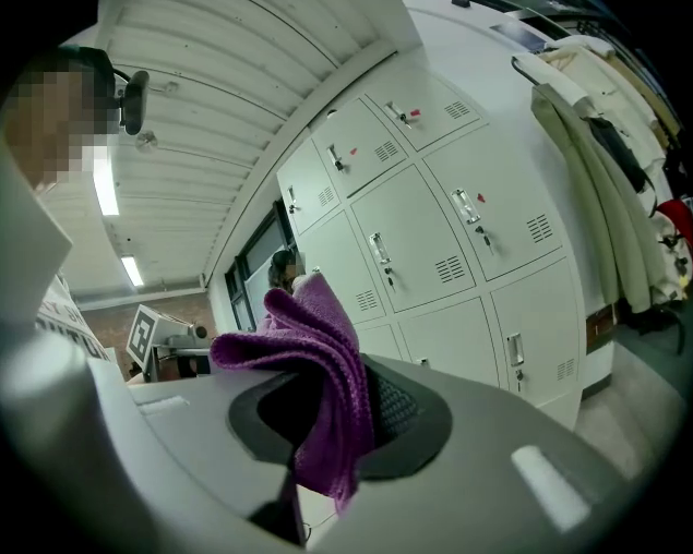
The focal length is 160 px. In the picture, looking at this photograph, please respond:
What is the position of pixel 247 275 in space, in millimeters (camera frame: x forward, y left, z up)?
(2963, 1955, 28)

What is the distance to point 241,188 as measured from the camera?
186.8cm

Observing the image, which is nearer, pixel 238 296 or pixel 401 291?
pixel 401 291

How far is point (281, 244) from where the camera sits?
2241 mm

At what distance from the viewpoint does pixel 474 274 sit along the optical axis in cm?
40.1

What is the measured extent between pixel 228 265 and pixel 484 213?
13.584 ft

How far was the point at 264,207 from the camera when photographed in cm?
207.7

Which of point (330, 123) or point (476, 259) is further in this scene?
point (330, 123)

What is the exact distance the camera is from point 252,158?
155.1 cm

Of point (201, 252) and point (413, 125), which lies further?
point (201, 252)

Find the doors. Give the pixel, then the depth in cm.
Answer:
[434, 250], 45.5 cm

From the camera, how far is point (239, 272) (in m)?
2.94

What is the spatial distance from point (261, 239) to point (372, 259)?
2559 mm

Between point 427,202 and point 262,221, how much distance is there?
99.98 inches

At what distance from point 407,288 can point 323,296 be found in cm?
45.5

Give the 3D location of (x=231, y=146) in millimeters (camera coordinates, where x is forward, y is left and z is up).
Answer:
(1273, 1235, 1403)

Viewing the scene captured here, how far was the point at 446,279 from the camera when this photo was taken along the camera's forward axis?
0.45m

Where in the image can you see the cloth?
(314,359)

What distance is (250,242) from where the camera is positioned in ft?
8.82
